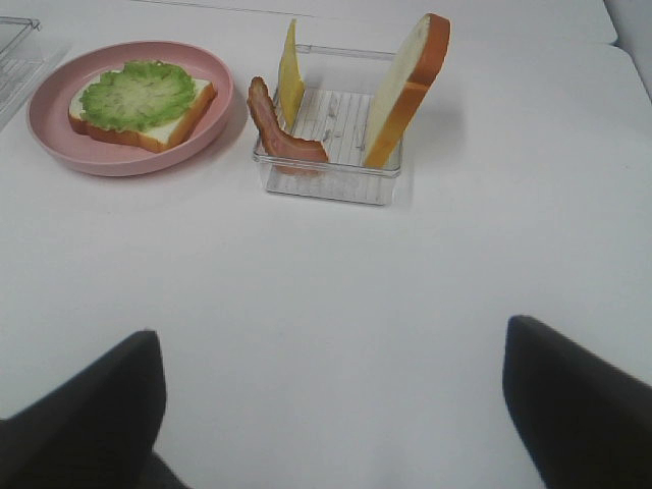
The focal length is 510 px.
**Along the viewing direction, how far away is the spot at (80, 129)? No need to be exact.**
52 centimeters.

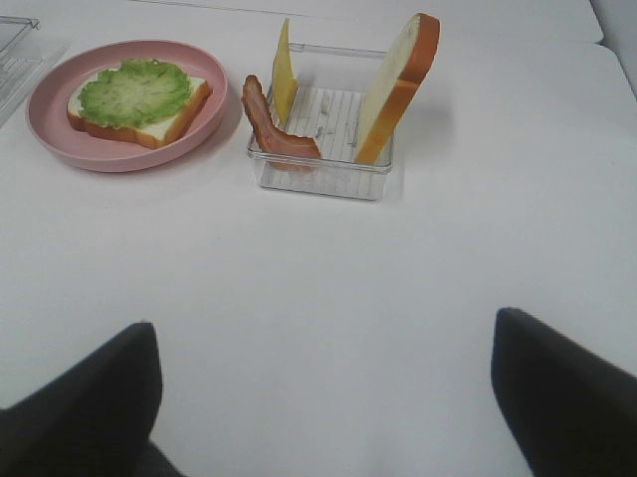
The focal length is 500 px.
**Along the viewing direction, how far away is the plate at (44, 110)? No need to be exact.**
52 centimeters.

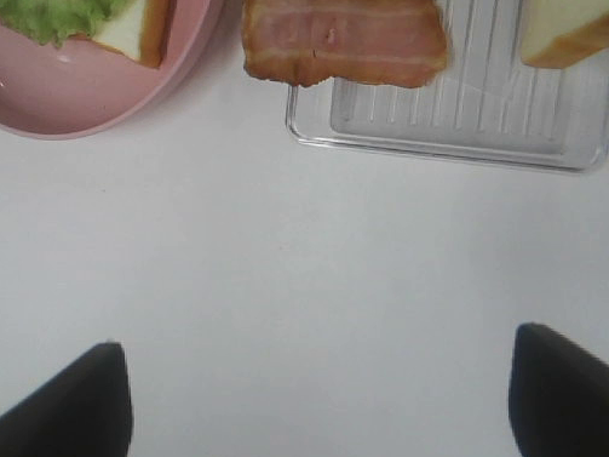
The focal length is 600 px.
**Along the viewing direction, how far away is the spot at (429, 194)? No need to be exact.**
30 centimeters.

